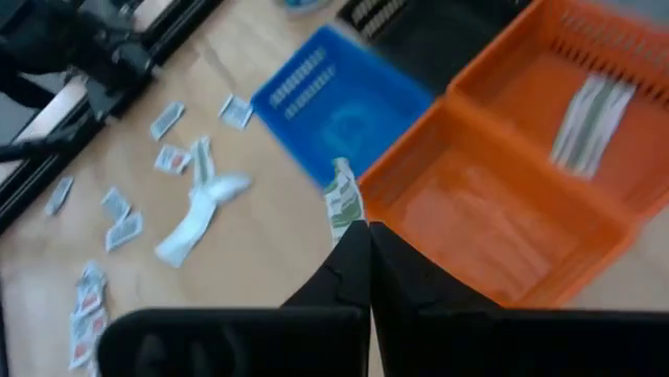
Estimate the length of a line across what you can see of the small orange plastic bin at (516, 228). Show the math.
Actual size ≈ 14.9 cm
Edges: (394, 144), (591, 277)
Size in pixels = √((591 - 394)² + (277 - 144)²) = 238 px
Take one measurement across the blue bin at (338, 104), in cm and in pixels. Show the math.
Actual size ≈ 11.2 cm
Edges: (291, 152), (381, 60)
Size in pixels = √((381 - 291)² + (152 - 60)²) = 129 px
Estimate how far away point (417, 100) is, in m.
0.272
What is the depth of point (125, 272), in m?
0.414
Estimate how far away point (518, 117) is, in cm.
28.5
